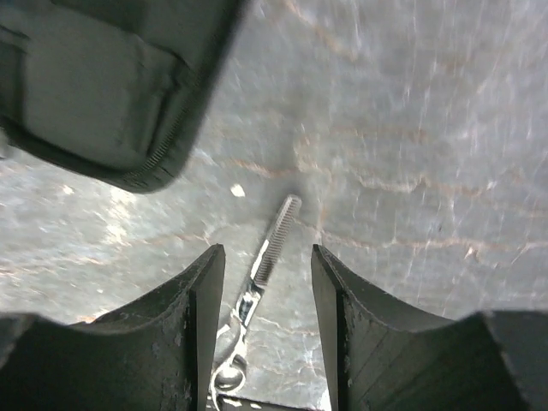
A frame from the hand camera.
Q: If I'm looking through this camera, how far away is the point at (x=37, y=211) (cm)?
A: I'd estimate 19.5 cm.
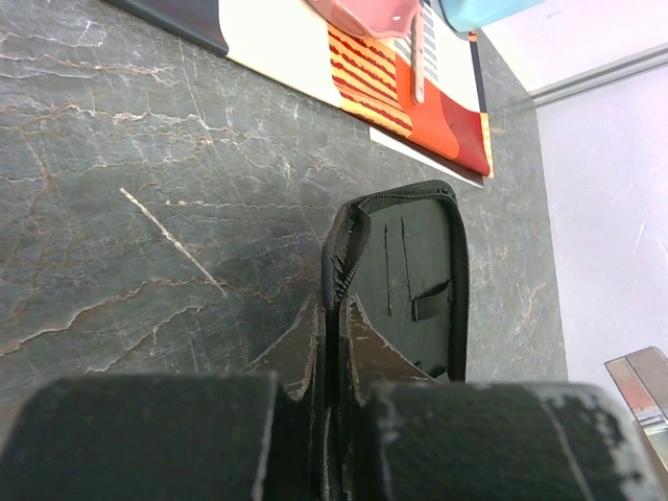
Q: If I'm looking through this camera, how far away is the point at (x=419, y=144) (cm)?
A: I'd estimate 38.0 cm.
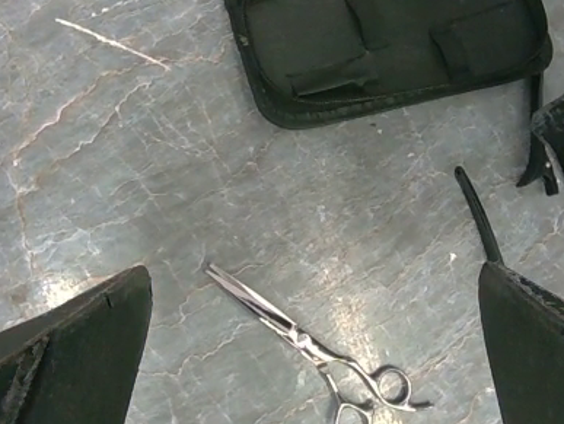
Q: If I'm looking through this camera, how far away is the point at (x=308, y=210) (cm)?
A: I'd estimate 36.0 cm.
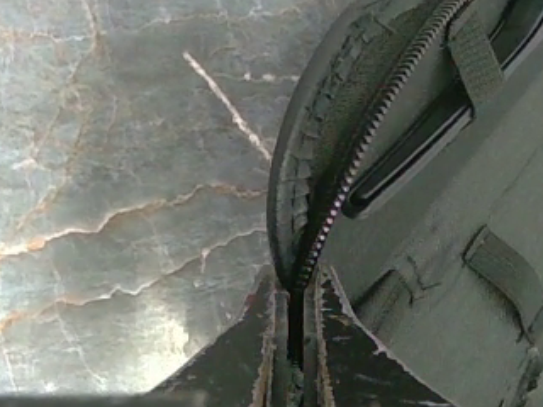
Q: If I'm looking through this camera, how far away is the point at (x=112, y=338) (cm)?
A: I'd estimate 20.1 cm.
